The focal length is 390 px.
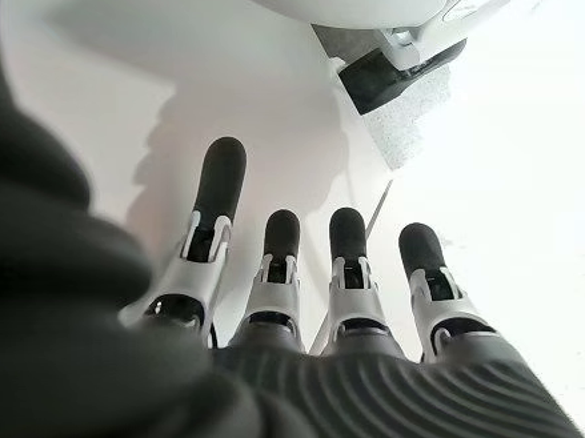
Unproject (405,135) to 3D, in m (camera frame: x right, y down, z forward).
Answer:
(0.166, -0.123, 0.590)

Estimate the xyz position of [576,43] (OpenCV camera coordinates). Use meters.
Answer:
(0.344, -0.213, 0.493)

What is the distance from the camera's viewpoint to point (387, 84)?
1.739 feet

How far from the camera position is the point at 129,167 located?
16.5cm

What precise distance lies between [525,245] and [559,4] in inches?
12.03

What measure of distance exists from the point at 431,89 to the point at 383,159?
0.113 metres

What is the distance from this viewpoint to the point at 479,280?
1.965ft

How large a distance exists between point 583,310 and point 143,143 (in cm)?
62.8

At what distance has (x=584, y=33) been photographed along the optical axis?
48.8 cm

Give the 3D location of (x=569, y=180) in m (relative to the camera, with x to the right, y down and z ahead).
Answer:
(0.365, -0.050, 0.531)

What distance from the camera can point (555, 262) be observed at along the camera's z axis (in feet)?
1.828

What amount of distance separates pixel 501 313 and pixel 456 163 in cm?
23.7

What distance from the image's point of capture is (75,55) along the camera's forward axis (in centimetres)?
16.4

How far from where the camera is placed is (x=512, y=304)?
1.925 ft

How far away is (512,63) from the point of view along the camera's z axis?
0.523m

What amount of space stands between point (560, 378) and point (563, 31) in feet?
1.570

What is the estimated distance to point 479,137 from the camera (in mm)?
558

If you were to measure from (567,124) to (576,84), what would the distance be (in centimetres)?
4.8
